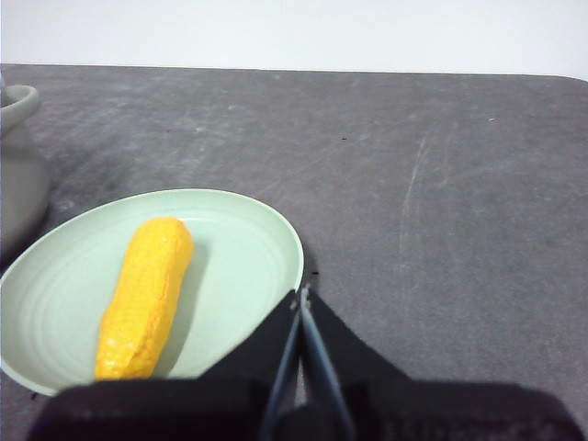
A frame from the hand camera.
* **distance from camera to the cob located at column 145, row 296:** 244 mm
* **the dish located at column 249, row 243 distance to camera:** 328 mm
* **farther from viewpoint the spot at column 207, row 175 vs the spot at column 160, row 46:** the spot at column 160, row 46
* **range delta the spot at column 453, row 266 minus the spot at column 193, row 367:** 69 mm
* **measured depth of the spot at column 8, row 288:** 269 mm
* **sensor-to-spot at column 16, row 396 distance:** 234 mm
* **the dish located at column 249, row 243 to the cob located at column 145, row 296 straight line:** 101 mm
